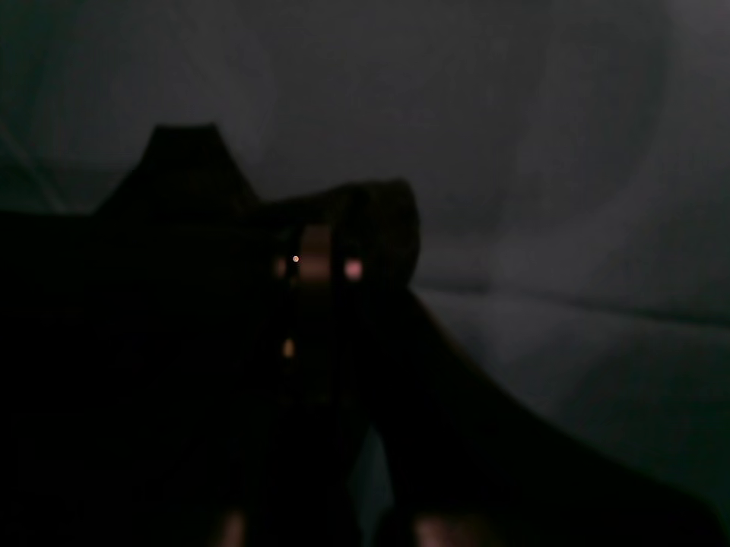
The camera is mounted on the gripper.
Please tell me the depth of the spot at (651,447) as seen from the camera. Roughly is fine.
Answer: 226 mm.
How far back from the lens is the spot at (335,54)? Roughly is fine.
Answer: 262 mm.
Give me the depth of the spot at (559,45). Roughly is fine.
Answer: 255 mm.
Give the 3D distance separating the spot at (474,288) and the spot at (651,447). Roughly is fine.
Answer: 118 mm.
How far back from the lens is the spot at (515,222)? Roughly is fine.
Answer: 244 mm.
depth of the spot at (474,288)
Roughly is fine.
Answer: 239 mm.
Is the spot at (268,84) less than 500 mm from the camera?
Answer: Yes.
